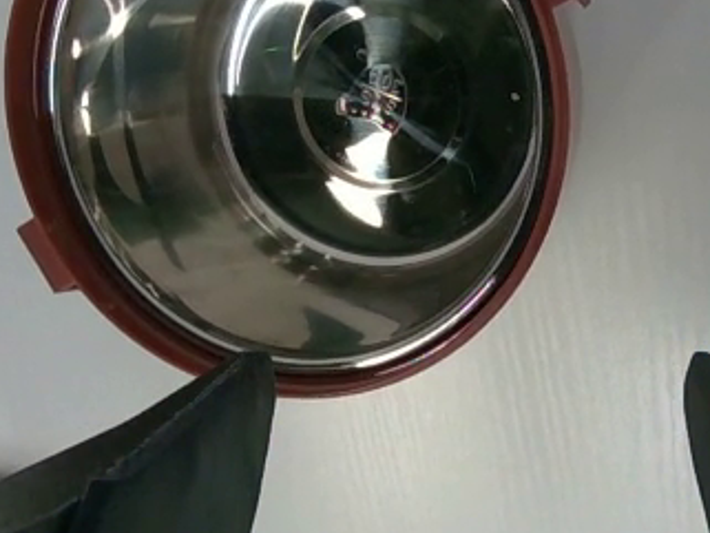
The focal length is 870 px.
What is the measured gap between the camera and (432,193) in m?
0.298

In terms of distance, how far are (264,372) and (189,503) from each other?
40 mm

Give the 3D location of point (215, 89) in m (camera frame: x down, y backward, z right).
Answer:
(-0.058, -0.291, -0.044)

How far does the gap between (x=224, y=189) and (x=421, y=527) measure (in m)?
0.149

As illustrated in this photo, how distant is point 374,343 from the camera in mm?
244

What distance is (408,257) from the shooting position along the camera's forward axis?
0.987ft

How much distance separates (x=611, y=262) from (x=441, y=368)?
0.242 ft

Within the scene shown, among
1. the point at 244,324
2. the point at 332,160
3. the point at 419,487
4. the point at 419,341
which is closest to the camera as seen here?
the point at 419,341

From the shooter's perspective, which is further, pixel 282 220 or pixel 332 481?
pixel 332 481

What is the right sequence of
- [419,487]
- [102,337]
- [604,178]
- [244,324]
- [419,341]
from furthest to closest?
1. [102,337]
2. [419,487]
3. [604,178]
4. [244,324]
5. [419,341]

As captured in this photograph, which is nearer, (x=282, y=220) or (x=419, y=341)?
(x=419, y=341)

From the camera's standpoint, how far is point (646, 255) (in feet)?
0.932

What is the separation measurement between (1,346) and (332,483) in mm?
148

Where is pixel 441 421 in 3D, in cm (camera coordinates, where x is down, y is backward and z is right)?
(5.8, -32.2, 3.3)

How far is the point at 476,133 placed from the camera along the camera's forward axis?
0.945 feet

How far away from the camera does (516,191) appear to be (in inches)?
11.16

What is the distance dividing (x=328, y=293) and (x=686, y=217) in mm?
121

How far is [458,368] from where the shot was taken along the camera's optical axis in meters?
0.315

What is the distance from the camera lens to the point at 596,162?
28.2 cm

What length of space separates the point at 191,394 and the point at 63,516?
0.143ft

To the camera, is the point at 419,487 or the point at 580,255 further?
the point at 419,487

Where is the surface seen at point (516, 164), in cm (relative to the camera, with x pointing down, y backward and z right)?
(-3.4, -28.4, 5.4)

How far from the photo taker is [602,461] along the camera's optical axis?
30.6cm
